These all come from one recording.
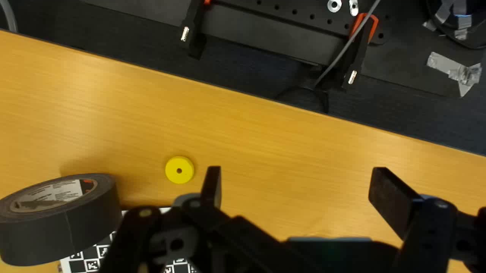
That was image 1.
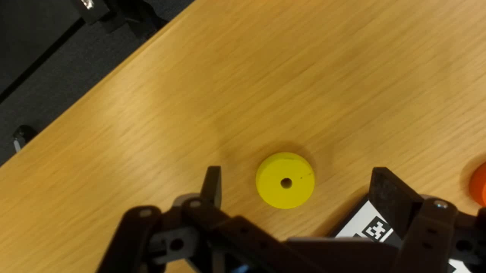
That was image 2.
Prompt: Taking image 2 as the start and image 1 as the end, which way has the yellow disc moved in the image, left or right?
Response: left

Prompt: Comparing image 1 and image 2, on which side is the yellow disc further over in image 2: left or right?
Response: right

